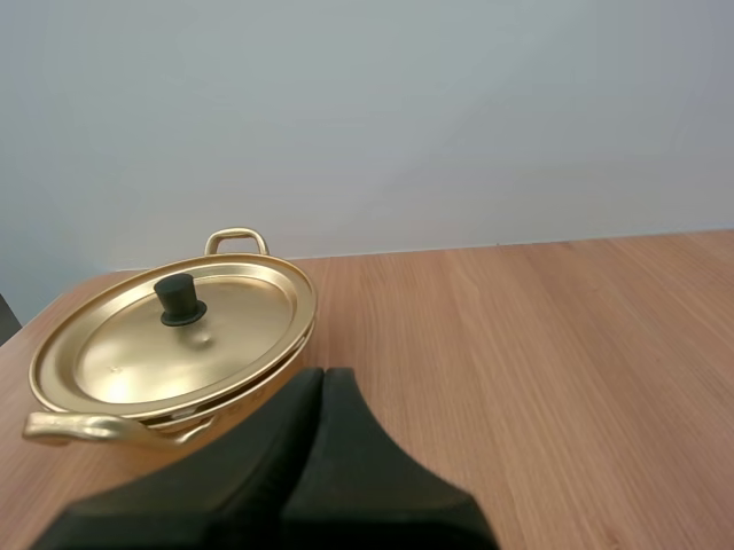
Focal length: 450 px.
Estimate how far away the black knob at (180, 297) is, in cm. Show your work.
Actual size ≈ 3.1 cm
Endpoints: (175, 274), (186, 324)
Apparent size = sqrt((186 - 175)^2 + (324 - 274)^2) = 51 px
Distance = focal length * actual size / apparent size = 450 * 3.1 / 51 = 27.4 cm
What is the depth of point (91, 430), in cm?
18.0
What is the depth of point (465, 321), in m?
0.380
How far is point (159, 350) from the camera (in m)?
0.255
